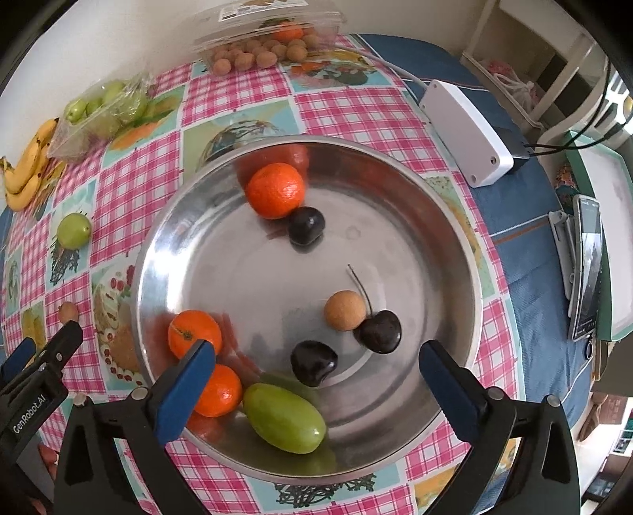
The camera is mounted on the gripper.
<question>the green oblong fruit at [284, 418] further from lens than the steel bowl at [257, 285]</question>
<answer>no</answer>
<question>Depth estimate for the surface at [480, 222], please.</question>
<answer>around 18.2cm</answer>
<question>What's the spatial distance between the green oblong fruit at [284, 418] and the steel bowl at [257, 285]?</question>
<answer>around 9.1cm</answer>
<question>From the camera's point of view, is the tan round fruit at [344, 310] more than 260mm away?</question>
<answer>no</answer>
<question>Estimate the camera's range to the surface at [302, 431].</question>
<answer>around 11.9cm</answer>
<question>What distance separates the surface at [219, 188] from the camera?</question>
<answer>around 16.2cm</answer>
